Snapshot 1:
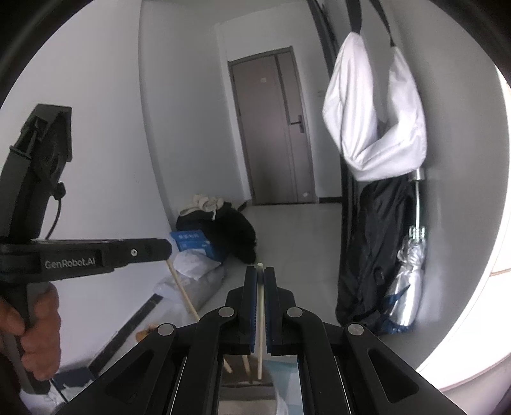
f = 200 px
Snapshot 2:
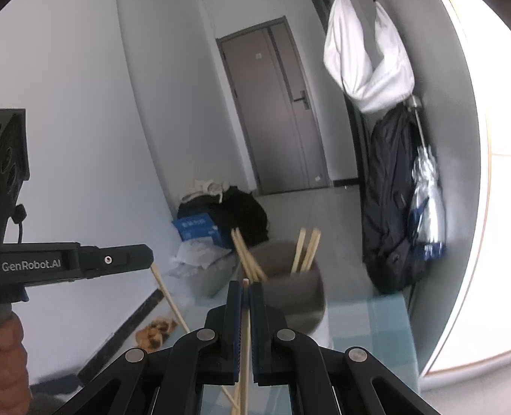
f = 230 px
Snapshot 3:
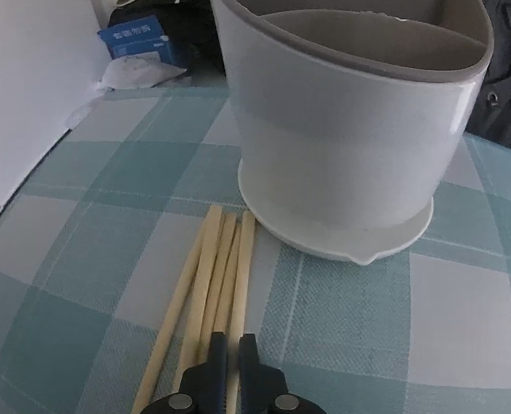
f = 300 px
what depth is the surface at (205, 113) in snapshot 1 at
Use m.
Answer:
1.73 meters.
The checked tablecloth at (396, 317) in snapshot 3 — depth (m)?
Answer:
0.13 meters.
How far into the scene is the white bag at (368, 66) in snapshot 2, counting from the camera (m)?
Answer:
0.40 meters.
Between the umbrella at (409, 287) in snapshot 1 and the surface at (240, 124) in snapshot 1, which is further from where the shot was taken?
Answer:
The surface at (240, 124) in snapshot 1.
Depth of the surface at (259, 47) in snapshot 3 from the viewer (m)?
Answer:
0.08 meters.
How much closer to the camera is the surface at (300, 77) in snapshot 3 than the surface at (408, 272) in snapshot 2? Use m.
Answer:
0.38 meters.
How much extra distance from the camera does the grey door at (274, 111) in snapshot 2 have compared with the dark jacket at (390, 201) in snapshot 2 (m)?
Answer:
1.95 meters.
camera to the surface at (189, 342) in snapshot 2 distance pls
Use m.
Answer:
0.07 meters.
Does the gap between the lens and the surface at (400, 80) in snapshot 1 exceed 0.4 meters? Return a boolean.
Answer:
False
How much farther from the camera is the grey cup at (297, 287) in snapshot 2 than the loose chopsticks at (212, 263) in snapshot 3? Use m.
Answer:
0.14 meters.
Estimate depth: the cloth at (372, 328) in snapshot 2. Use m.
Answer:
0.31 meters.
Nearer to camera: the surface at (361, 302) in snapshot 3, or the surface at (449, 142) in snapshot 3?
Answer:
The surface at (449, 142) in snapshot 3.
